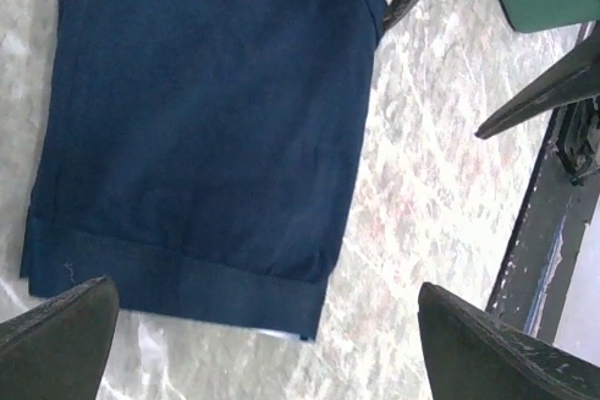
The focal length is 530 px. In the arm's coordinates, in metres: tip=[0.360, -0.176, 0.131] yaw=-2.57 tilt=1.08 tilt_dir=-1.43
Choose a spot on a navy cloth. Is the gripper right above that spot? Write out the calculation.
Navy cloth: pixel (214, 54)
Going straight down, the gripper lands at: (114, 277)
Offset right in the image ≈ 0.041 m
Offset up in the image ≈ 0.109 m
Image right, in the arm's axes = (cos(yaw), sin(yaw)) = (cos(-2.57), sin(-2.57)) = (-0.841, -0.541)
Image up, in the arm's axes = (-sin(yaw), cos(yaw)) = (0.541, -0.841)
Move = offset right × image right + offset up × image up = 0.041 × (-0.841, -0.541) + 0.109 × (0.541, -0.841) = (0.024, -0.114) m
New position = tip + move = (0.360, -0.176) + (0.024, -0.114) = (0.384, -0.290) m
Distance to move = √(0.024² + (-0.114)²) = 0.116 m
Lined up (within 0.02 m)? 0.116 ≥ 0.02, so no
